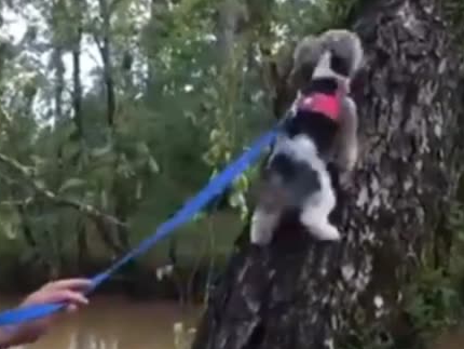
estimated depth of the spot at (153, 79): 2.9 m
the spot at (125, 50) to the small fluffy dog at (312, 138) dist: 0.4 m
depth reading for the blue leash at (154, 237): 2.9 m
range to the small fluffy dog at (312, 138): 2.8 m
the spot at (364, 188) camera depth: 2.8 m
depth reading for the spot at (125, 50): 2.9 m
